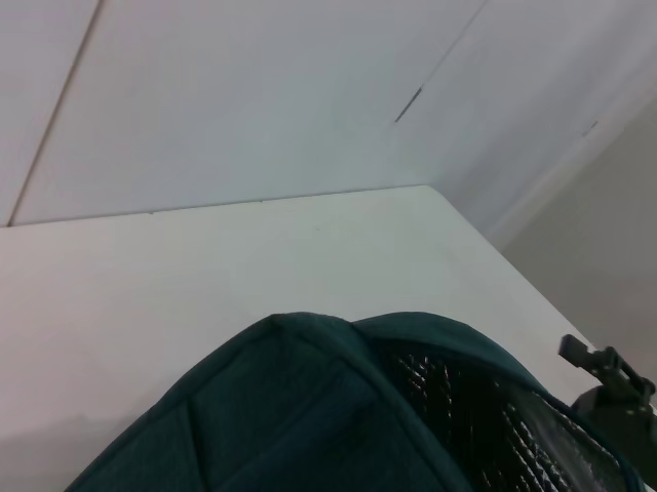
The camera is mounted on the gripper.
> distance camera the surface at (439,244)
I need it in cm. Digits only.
78.2
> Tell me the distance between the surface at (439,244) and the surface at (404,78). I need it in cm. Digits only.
25.3
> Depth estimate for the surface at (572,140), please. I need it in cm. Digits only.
123.7
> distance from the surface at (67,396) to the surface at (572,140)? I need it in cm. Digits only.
112.7
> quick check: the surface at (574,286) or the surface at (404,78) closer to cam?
surface at (404,78)
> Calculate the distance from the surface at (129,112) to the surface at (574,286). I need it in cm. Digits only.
147.8
